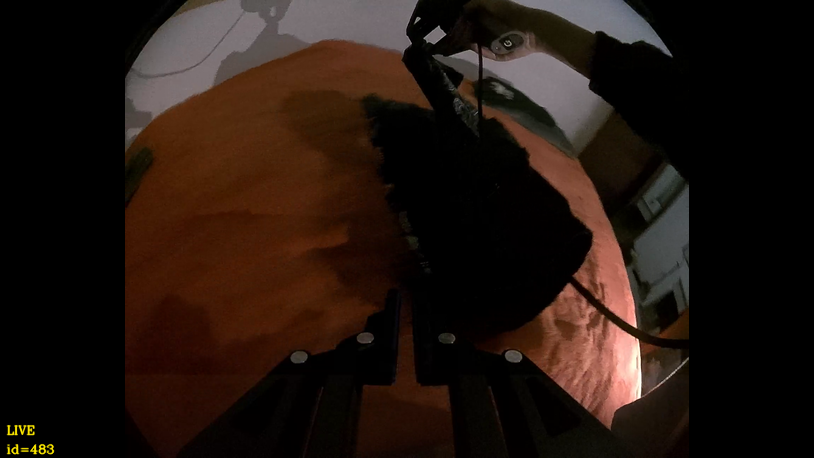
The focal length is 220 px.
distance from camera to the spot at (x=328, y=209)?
Roughly 22.9 centimetres.

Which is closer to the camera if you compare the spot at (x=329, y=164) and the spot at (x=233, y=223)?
The spot at (x=233, y=223) sits closer.

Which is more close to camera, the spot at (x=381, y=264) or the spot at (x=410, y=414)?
Going with the spot at (x=410, y=414).

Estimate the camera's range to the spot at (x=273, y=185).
The spot at (x=273, y=185) sits about 22.5 centimetres away.

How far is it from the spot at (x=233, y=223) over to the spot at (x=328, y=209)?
They're about 11.6 centimetres apart.

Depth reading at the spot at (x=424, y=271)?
It's roughly 22.0 centimetres from the lens.

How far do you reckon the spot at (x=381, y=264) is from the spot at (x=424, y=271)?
About 4.4 centimetres, straight-line.

